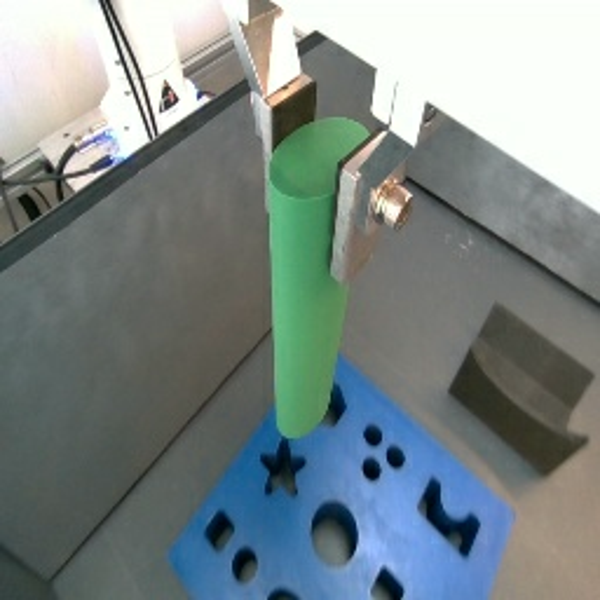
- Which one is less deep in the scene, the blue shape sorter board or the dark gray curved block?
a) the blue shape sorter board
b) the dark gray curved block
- a
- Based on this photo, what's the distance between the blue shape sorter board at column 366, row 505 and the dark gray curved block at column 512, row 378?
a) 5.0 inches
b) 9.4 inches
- b
